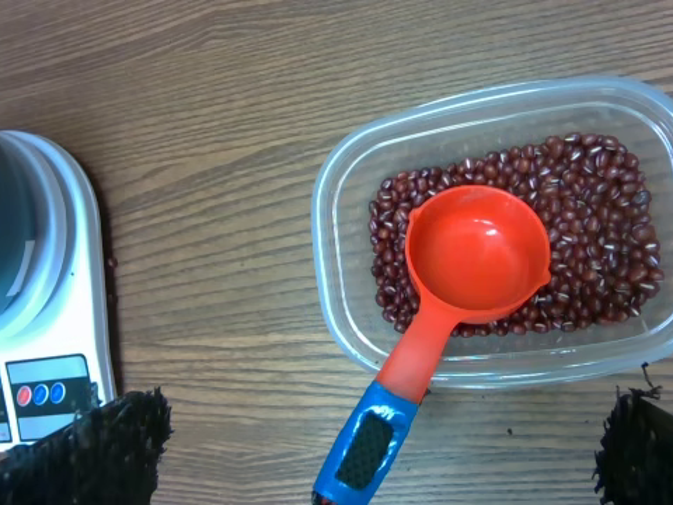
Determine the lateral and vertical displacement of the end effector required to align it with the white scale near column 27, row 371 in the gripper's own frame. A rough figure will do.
25 cm to the left / 13 cm down.
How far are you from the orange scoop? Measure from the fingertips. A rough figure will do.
Approx. 14 cm.
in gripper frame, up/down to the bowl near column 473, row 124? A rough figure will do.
4 cm up.
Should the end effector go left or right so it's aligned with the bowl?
Right.
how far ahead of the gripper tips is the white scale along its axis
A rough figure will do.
Approx. 17 cm.
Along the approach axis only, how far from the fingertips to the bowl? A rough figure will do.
Approx. 13 cm.
